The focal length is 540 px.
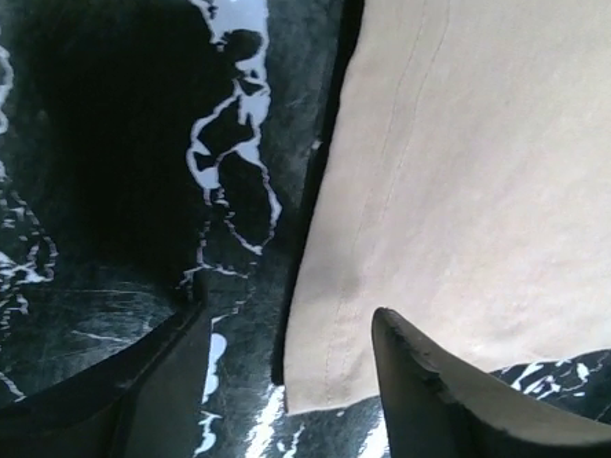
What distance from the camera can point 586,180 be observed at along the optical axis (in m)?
0.18

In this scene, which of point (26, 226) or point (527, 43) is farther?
point (527, 43)

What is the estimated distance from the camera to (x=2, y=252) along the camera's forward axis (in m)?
0.12

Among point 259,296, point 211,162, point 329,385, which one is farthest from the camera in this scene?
point 329,385

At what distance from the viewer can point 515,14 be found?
14.2 centimetres

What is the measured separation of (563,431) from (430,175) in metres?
0.10

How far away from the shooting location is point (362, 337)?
181 millimetres

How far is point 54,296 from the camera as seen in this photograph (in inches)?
5.32

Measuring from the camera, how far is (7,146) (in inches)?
4.54

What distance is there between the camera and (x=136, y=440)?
8.0 centimetres

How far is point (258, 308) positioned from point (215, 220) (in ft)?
0.11

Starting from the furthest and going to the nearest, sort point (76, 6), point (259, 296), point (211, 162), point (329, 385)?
point (329, 385)
point (259, 296)
point (211, 162)
point (76, 6)

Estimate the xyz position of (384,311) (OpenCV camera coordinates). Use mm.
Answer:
(22, 23, 151)

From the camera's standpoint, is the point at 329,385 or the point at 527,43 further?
the point at 329,385

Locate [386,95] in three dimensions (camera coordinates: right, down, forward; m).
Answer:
(0.021, -0.034, 0.140)

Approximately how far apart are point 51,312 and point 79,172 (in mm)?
40

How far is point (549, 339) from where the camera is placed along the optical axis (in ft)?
0.72

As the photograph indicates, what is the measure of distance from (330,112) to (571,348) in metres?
0.16

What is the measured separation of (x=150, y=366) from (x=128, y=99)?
0.06 metres

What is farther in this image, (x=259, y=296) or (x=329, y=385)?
(x=329, y=385)

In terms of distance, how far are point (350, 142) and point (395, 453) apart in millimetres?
78

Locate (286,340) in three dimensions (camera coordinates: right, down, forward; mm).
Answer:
(-6, 36, 170)

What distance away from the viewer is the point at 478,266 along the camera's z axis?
18.3cm
